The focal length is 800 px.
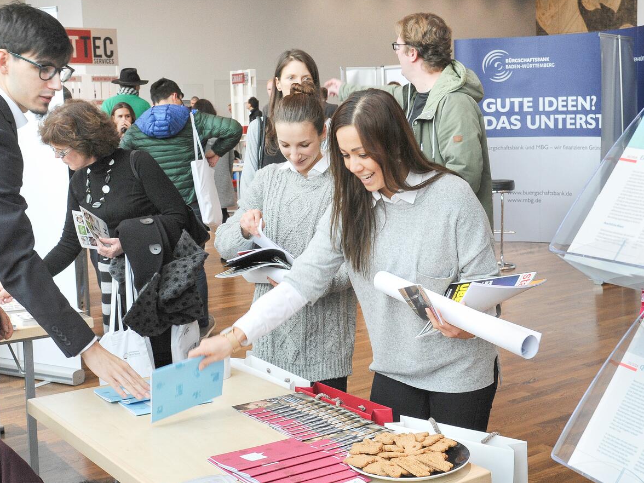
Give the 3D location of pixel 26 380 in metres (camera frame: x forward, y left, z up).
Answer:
(3.31, 1.21, -0.57)

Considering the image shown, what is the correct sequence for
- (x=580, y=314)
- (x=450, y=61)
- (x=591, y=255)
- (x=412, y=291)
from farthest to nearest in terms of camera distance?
(x=580, y=314)
(x=450, y=61)
(x=412, y=291)
(x=591, y=255)

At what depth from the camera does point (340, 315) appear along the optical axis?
252cm

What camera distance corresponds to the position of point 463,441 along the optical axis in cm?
174

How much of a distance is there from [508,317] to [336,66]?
11175 mm

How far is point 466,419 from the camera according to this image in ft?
6.77

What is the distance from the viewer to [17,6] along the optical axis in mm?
1948

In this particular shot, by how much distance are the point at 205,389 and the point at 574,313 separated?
4.57 meters

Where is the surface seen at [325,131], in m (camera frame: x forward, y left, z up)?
(2.56, -0.01, 0.35)

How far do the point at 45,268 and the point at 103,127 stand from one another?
4.44 ft

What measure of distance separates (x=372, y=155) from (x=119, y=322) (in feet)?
4.68

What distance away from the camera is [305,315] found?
2495 mm

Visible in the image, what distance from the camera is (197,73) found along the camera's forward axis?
14.3 m

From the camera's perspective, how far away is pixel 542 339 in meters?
5.29

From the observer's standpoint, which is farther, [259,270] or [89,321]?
[89,321]

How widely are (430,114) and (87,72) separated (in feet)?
34.8

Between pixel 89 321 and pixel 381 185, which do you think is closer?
pixel 381 185

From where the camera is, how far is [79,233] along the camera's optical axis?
9.93 ft

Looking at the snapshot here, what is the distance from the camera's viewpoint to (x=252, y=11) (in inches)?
583

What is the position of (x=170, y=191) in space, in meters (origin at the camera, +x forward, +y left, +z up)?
(3.17, 0.59, 0.19)

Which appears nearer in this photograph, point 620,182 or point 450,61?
point 620,182

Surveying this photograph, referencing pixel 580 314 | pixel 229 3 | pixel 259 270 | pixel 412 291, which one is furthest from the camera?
pixel 229 3

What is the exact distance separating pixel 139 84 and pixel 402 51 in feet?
14.6
